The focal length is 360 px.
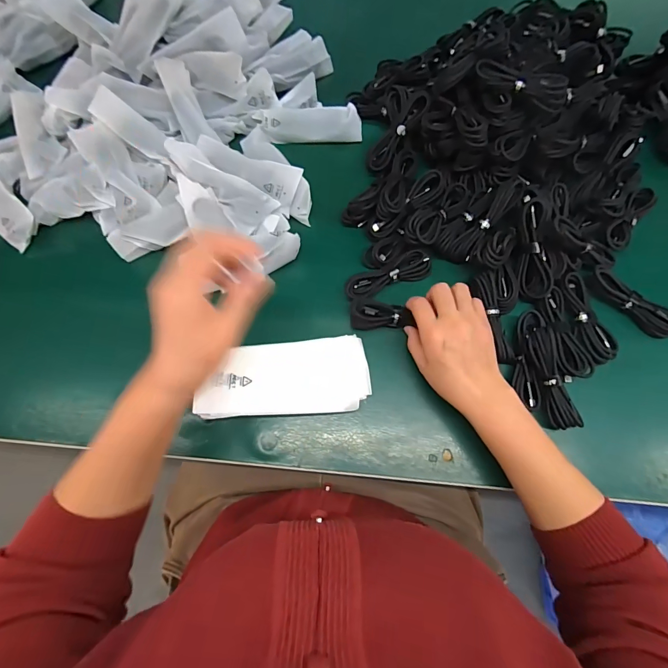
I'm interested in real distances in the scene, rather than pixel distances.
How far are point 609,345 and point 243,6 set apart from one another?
0.678 metres

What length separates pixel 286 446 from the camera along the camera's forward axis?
0.392 m

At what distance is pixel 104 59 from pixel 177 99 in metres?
0.138

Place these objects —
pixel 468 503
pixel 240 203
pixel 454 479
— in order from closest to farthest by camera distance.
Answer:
1. pixel 454 479
2. pixel 240 203
3. pixel 468 503

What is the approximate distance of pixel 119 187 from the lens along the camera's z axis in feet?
1.528

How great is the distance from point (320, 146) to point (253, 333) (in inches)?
11.51

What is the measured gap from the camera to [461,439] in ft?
1.301

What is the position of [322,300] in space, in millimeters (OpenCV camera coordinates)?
(-16, -48, 509)

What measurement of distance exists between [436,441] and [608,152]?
1.399ft

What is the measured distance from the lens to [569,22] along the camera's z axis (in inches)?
19.15

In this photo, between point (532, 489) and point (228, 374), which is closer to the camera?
point (532, 489)

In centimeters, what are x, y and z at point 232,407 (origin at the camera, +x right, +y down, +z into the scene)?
(-11.1, 8.0, 38.8)

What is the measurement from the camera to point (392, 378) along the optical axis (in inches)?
16.31

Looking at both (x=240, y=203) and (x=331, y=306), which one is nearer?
(x=240, y=203)

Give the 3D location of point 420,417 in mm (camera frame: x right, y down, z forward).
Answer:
(98, 94, 403)

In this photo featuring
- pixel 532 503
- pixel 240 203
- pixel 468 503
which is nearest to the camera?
pixel 532 503

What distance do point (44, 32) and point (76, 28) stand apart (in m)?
0.058

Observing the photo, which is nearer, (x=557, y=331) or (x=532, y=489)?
(x=532, y=489)

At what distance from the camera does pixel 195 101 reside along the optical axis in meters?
0.482

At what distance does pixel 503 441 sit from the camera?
0.340 meters

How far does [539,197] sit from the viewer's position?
0.415 m

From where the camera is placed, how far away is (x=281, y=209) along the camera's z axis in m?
0.462

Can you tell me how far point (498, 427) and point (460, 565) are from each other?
0.463 ft
